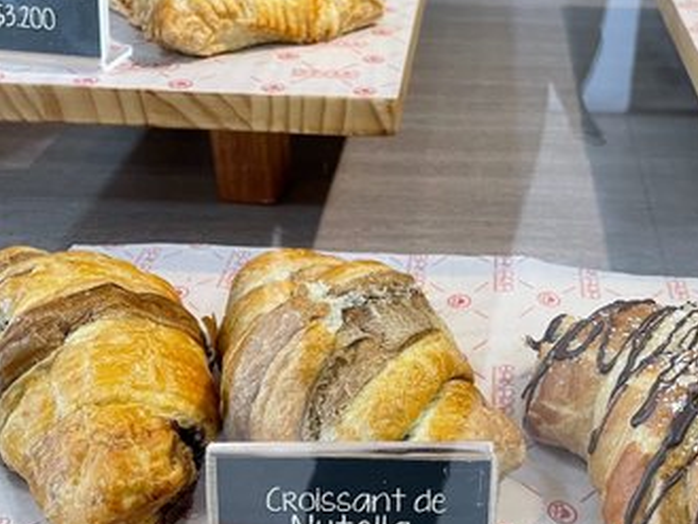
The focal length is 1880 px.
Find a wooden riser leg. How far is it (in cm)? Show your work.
Pixel: (251, 166)
Opposite edges: (213, 153), (285, 175)
Size in pixels = sqrt((285 - 213)**2 + (175 - 153)**2) = 75 px
True size ~ 3.7 cm
Depth = focal length * true size / size in pixels = 1880 * 3.7 / 75 = 92.7 cm
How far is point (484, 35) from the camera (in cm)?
107.3
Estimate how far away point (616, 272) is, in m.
0.845
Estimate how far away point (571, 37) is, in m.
1.072
